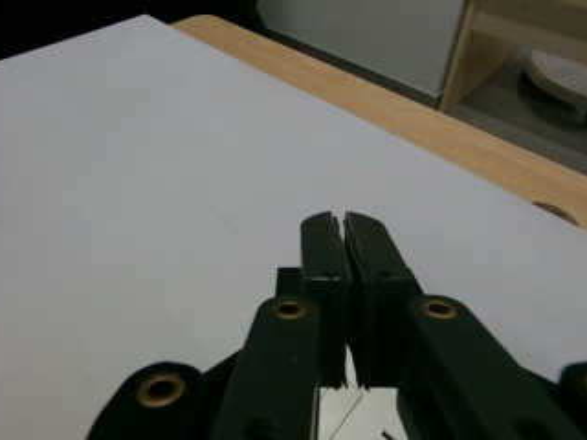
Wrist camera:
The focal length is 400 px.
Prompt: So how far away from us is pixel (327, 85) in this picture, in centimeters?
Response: 45.9 centimeters

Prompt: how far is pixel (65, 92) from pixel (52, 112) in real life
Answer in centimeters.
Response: 3.7 centimeters

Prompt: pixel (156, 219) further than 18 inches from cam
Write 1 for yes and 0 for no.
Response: 0

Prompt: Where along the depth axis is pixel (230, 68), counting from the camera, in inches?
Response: 17.6 inches

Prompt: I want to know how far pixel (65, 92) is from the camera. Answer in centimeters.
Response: 41.1 centimeters

